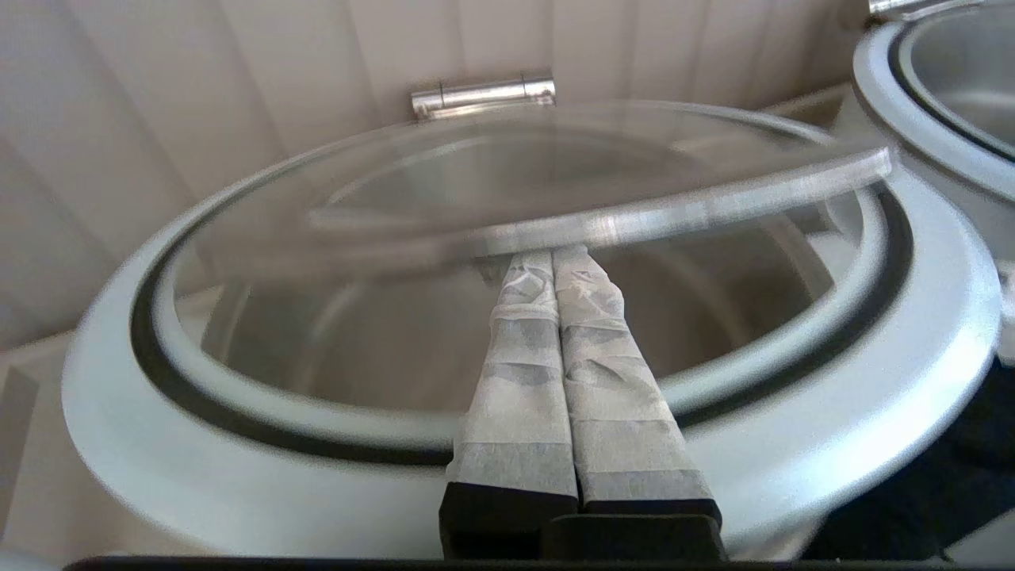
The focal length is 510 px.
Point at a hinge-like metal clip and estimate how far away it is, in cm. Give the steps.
Position in the image: (483, 91)
Endpoints: (412, 106), (554, 87)
Size in the image = sqrt((554 - 412)^2 + (106 - 87)^2) = 143 px
True size: about 12.6 cm
Distance from the camera = focal length * true size / size in the image = 510 * 12.6 / 143 = 44.9 cm
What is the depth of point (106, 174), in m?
0.37
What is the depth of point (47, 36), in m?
0.32
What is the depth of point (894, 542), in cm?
29.5
